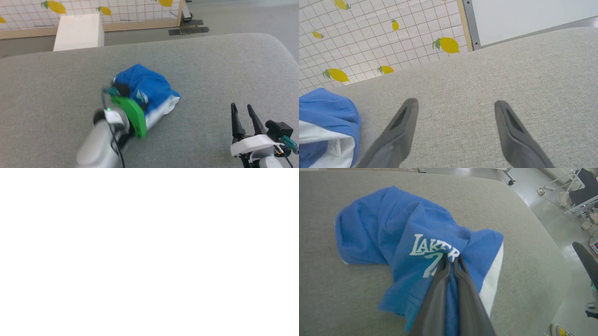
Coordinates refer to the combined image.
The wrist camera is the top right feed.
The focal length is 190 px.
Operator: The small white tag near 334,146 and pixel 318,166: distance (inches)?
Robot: roughly 1.0 in
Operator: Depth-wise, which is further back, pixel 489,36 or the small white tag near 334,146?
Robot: The farther one is pixel 489,36.
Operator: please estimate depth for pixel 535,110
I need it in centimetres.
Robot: Somewhere near 22.5 cm.
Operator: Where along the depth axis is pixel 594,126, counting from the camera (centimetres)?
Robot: I'd estimate 19.1 cm.
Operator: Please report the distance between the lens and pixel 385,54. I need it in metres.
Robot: Approximately 0.932 m.
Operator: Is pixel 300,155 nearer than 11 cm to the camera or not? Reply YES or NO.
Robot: NO
